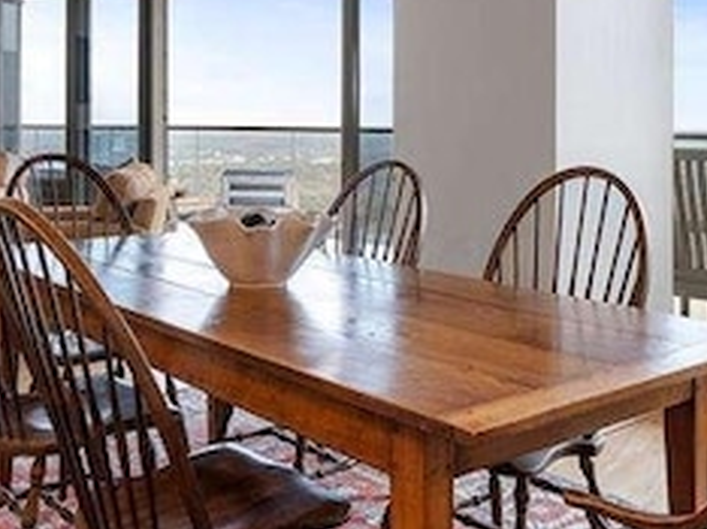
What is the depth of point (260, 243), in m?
2.102
